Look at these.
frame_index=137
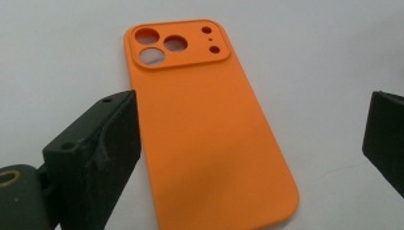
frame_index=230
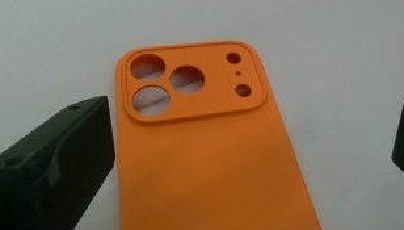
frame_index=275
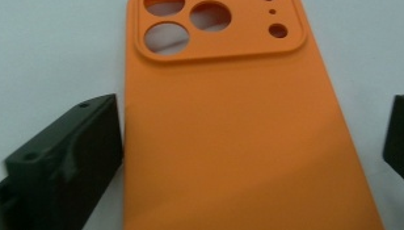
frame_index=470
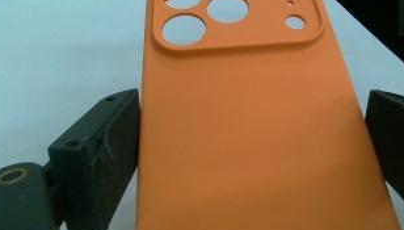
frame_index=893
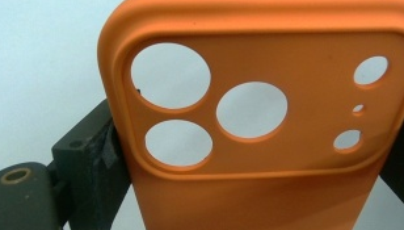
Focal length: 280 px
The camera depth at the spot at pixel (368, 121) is 2.6 inches.
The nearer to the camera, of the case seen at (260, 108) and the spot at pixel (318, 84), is the spot at pixel (318, 84).
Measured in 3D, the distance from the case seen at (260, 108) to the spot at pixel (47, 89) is 7.0 inches.
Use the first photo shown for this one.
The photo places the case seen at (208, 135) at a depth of 6.5 inches.
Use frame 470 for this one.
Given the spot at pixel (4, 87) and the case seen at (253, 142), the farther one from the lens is the spot at pixel (4, 87).
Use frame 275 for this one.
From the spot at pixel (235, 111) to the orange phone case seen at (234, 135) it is 0.4 inches.
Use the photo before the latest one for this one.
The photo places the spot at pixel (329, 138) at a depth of 3.1 inches.
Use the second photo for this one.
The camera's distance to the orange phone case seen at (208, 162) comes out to 4.7 inches.
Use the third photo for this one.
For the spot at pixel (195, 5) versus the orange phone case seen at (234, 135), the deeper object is the spot at pixel (195, 5).
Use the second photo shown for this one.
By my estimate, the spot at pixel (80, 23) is 6.7 inches from the camera.
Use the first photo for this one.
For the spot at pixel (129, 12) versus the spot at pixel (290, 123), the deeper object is the spot at pixel (129, 12).
